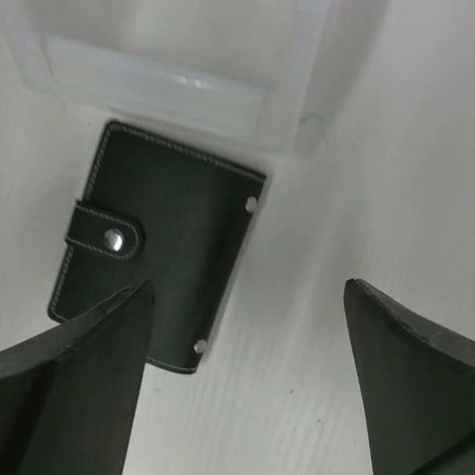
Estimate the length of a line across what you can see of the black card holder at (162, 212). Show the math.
Actual size ≈ 8.0 cm
Edge pixels: (71, 220), (229, 276)
Apparent size = √((229 − 71)² + (276 − 220)²) = 168 px
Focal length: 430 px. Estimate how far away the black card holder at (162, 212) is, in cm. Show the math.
Depth = focal length × actual size ÷ apparent size = 430 × 8.0 ÷ 168 = 20.5 cm
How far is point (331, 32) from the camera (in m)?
0.20
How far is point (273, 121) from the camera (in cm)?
16.7
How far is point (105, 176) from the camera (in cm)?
20.2
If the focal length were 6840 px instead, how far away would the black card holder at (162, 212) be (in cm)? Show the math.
Depth = focal length × actual size ÷ apparent size = 6840 × 8.0 ÷ 168 = 325.7 cm
